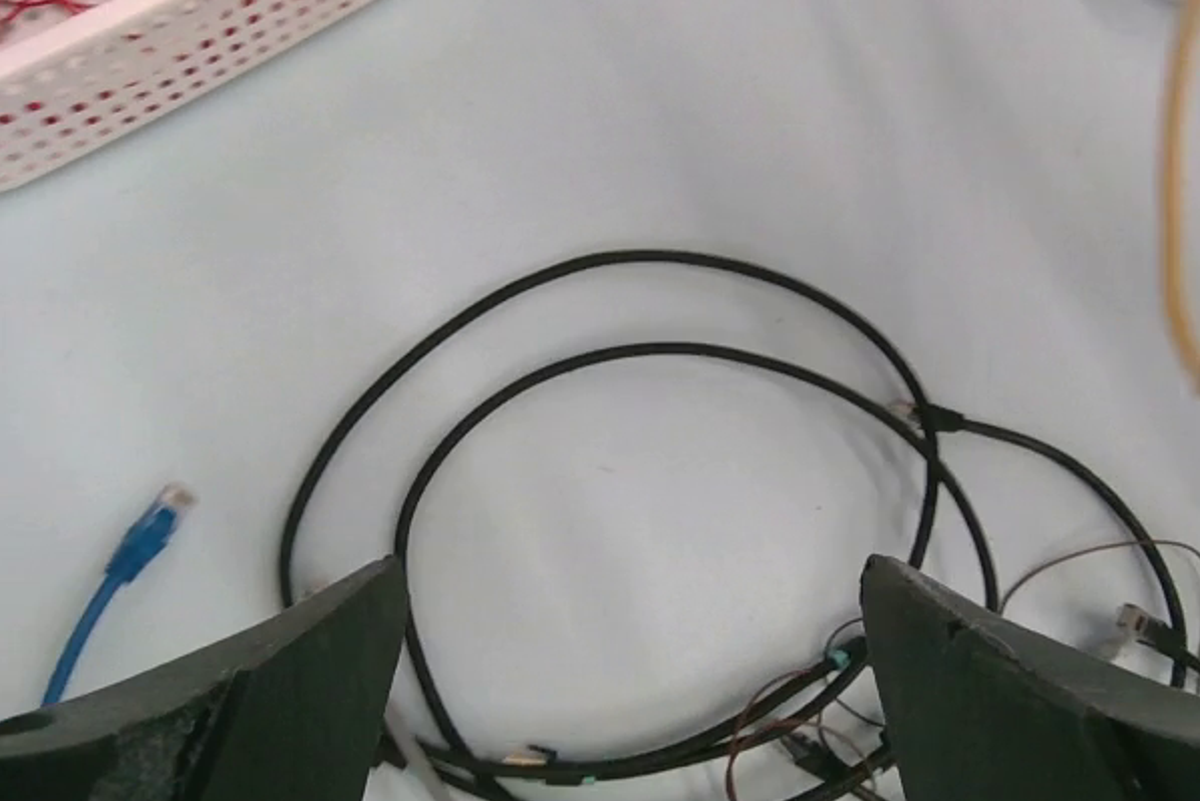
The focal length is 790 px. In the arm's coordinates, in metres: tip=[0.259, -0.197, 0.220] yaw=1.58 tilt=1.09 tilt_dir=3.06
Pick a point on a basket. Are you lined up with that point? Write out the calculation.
Basket: pixel (93, 77)
Where the gripper would land if lowered straight down: (557, 617)
Gap right in the image ≈ -0.189 m
Gap up in the image ≈ 0.205 m
Image right, in the arm's axes = (cos(yaw), sin(yaw)) = (cos(1.58), sin(1.58)) = (-0.009, 1.000)
Image up, in the arm's axes = (-sin(yaw), cos(yaw)) = (-1.000, -0.009)
Move = gap right * image right + gap up * image up = -0.189 * (-0.009, 1.000) + 0.205 * (-1.000, -0.009) = (-0.203, -0.191) m
Goal = tip + move = (0.259, -0.197) + (-0.203, -0.191) = (0.056, -0.388) m
Distance to move = sqrt((-0.203)^2 + (-0.191)^2) = 0.279 m
Lined up (within 0.02 m)? 0.279 >= 0.02, so no
